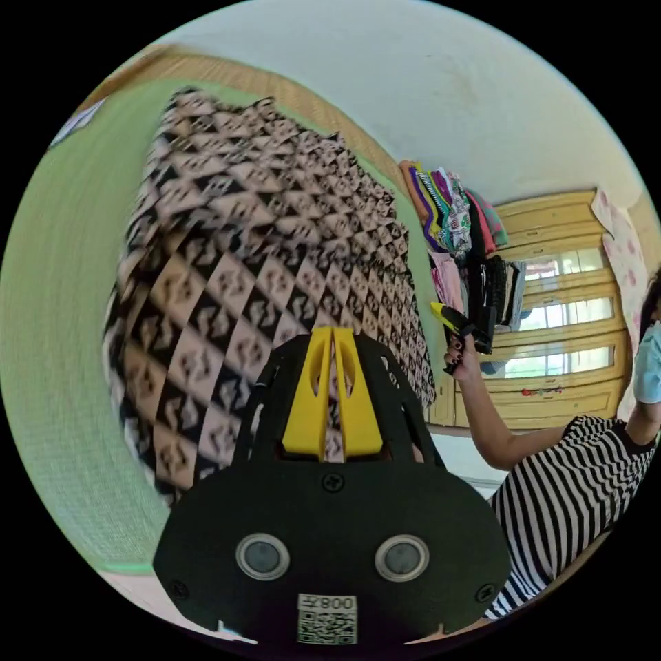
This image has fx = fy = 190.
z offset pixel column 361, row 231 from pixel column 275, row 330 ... 127 mm
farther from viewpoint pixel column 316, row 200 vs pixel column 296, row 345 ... pixel column 316, row 200
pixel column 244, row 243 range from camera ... 170 mm
